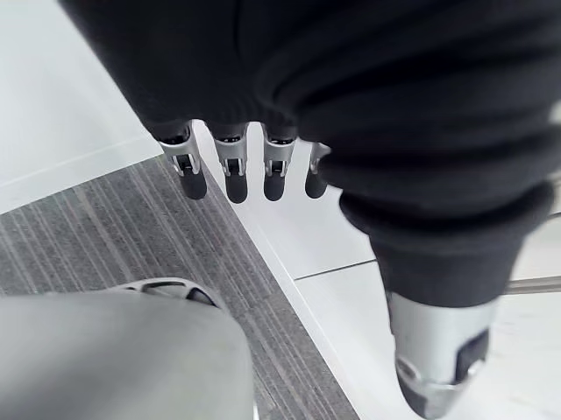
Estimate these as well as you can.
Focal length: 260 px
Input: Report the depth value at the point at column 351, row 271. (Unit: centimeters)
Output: Roughly 42.0 centimeters.
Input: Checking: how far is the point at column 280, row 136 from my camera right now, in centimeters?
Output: About 14.0 centimeters.
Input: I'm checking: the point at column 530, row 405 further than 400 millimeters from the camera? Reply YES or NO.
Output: NO
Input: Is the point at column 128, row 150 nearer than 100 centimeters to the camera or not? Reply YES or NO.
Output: YES
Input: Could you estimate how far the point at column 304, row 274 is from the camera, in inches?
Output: I'd estimate 20.9 inches.
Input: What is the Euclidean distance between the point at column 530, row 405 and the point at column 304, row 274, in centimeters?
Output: I'd say 35.4 centimeters.
